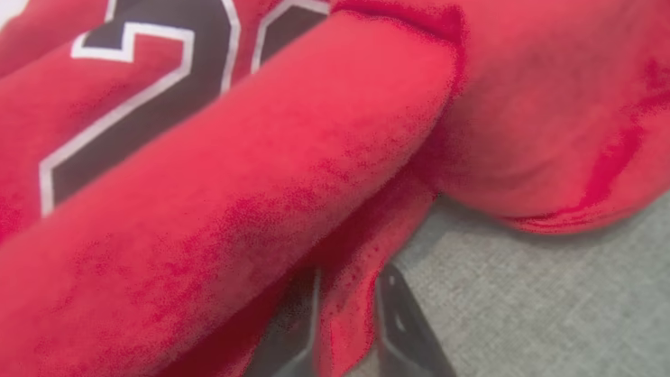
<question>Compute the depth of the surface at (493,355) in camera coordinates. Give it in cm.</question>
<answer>8.9 centimeters</answer>
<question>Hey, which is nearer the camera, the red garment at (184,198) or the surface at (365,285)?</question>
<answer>the red garment at (184,198)</answer>
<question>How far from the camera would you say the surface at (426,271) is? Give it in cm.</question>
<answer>10.0 centimeters</answer>
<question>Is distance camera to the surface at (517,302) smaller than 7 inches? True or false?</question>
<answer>true</answer>
